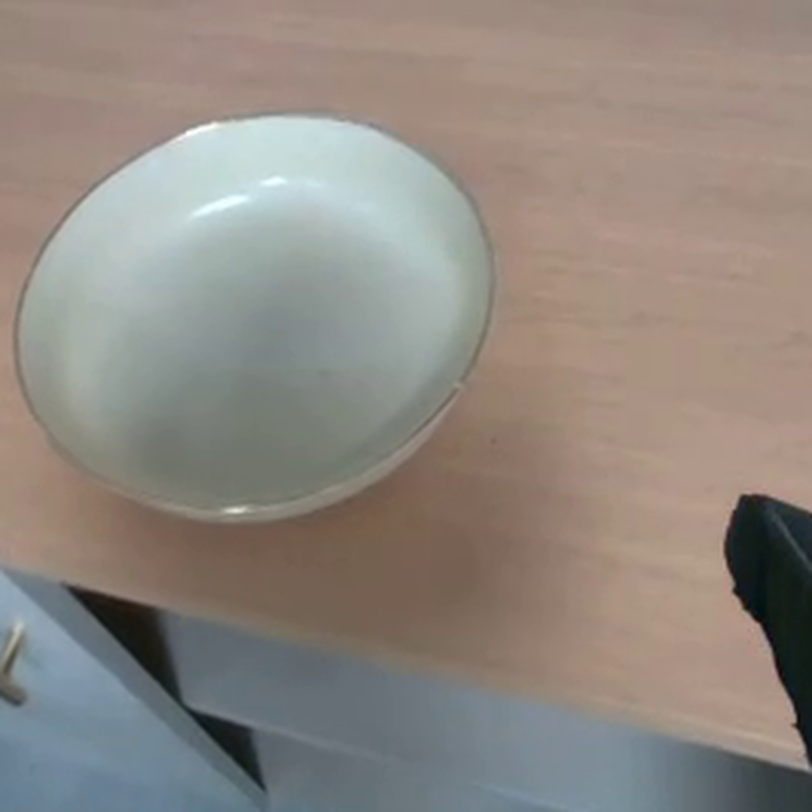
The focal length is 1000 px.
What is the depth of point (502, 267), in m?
0.318
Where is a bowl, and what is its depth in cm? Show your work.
Pixel: (261, 297)
Edge pixels: (140, 499), (369, 127)
Size in the image = √((369 − 140)² + (499 − 127)²) = 437 px
True size ≈ 13.7 cm
Distance from the camera = focal length × true size ÷ size in the image = 1000 × 13.7 ÷ 437 = 31.4 cm
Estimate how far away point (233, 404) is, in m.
0.306
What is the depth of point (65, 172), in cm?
36.5
